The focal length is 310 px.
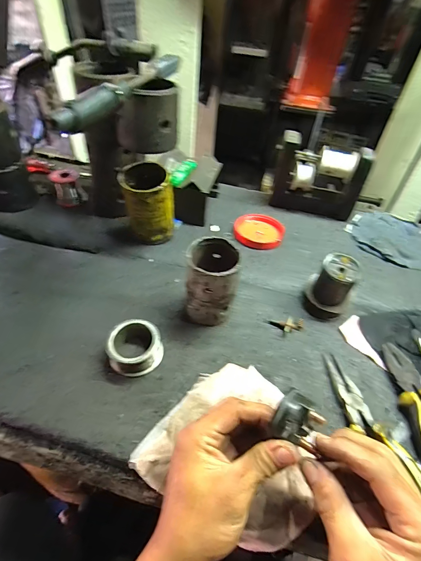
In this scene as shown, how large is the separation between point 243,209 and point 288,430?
0.474 meters

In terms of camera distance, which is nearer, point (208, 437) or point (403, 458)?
point (208, 437)

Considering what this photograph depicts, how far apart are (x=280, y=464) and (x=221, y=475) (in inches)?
1.83

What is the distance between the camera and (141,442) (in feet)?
1.042

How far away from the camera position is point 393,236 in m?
0.600

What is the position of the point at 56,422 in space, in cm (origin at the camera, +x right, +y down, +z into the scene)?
(-16.6, 15.3, 33.2)

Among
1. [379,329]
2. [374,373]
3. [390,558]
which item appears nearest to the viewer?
[390,558]

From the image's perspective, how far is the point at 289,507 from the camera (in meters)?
0.286

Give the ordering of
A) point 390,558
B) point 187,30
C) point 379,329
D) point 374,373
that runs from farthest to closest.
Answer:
point 187,30 > point 379,329 > point 374,373 > point 390,558

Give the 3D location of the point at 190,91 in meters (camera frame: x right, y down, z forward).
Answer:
(-0.045, -0.437, 0.714)

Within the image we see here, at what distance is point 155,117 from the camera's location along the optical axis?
16.62 inches

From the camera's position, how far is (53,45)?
0.551m

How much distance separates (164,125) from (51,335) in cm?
32.4

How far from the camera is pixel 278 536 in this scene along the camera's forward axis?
281mm

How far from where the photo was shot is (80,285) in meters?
0.471

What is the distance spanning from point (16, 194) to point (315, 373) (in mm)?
569

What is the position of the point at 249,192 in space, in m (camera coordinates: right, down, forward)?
(0.084, -0.192, 0.674)

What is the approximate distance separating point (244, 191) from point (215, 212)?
104mm

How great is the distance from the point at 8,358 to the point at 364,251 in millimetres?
582

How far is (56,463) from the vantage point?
34.5 cm

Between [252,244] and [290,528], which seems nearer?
[290,528]

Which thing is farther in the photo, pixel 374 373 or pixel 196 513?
pixel 374 373

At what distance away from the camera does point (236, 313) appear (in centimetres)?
44.9
